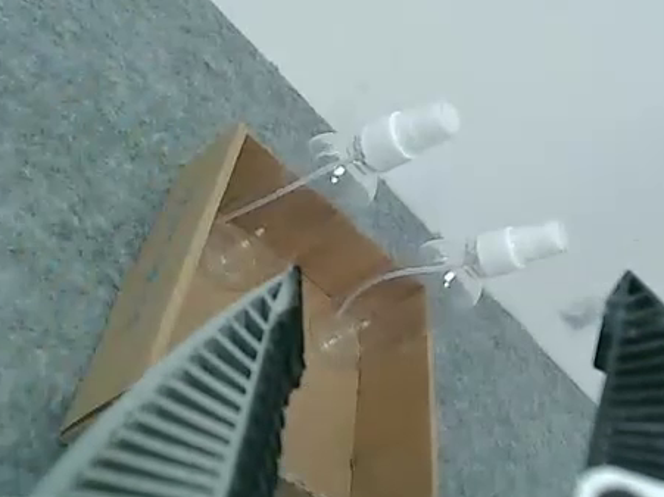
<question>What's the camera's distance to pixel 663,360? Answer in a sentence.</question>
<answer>I'd say 9.3 centimeters.</answer>
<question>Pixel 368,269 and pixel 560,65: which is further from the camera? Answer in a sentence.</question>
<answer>It would be pixel 560,65.</answer>
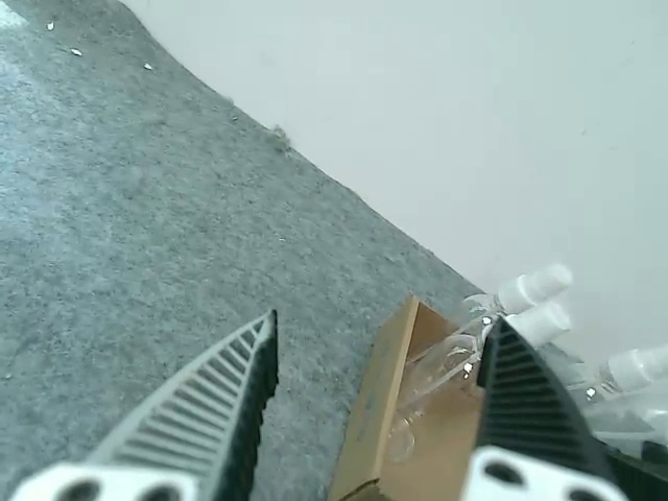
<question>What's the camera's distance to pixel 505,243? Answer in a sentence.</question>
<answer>I'd say 48.7 centimeters.</answer>
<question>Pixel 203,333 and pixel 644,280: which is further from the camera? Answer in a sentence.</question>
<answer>It would be pixel 644,280.</answer>
